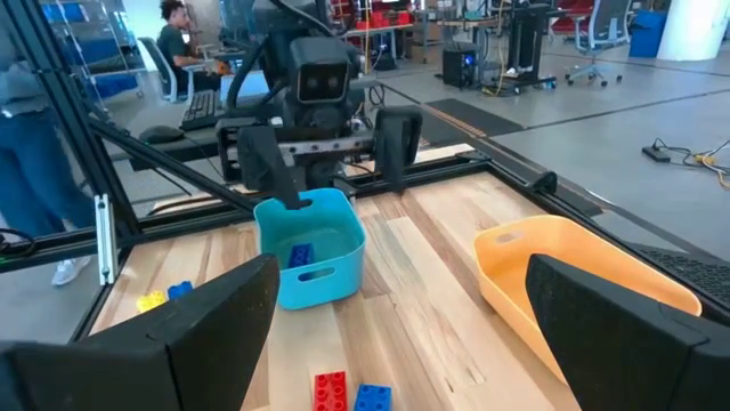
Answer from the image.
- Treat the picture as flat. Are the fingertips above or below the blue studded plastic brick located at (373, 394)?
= Above
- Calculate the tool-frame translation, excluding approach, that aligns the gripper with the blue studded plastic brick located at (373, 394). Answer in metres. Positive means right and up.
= (-0.008, -0.241)
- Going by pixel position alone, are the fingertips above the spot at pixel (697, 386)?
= Yes
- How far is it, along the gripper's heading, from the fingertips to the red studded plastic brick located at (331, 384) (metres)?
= 0.193
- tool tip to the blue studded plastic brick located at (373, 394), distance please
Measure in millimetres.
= 299
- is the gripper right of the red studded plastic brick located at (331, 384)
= Yes
